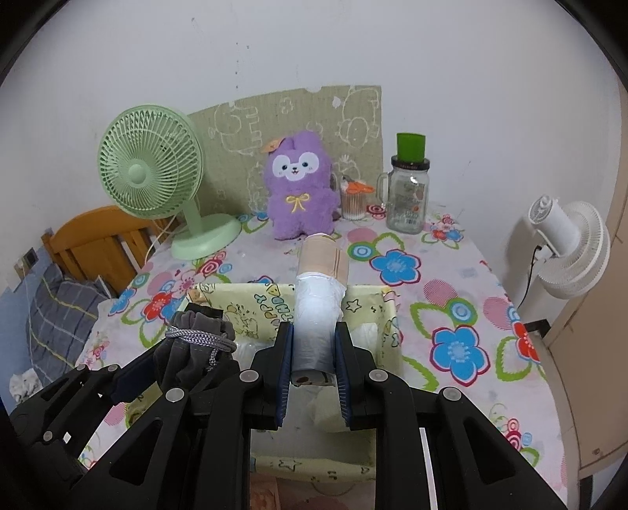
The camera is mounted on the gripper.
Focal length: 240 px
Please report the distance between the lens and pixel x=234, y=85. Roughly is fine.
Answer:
Approximately 40 cm
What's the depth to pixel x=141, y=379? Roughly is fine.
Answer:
Approximately 10 cm
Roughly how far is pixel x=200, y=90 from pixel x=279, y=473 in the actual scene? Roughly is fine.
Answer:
Approximately 64 cm
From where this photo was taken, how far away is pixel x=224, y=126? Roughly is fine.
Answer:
Approximately 46 cm
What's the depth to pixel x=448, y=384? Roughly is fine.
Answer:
Approximately 21 cm
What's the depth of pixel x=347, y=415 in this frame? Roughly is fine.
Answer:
Approximately 7 cm
